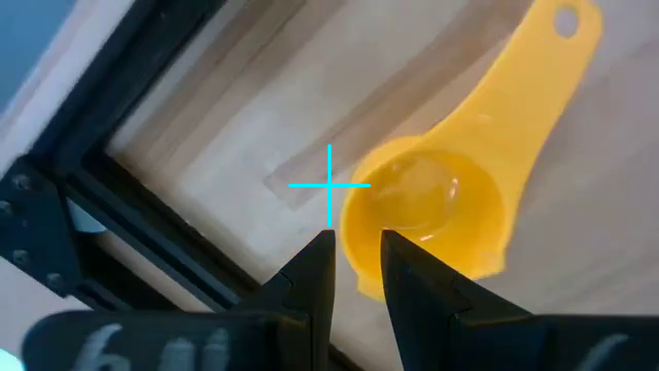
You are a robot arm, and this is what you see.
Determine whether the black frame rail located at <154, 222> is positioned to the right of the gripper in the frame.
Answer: no
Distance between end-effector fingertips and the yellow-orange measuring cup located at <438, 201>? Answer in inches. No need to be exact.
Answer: About 3 inches from the yellow-orange measuring cup located at <438, 201>.
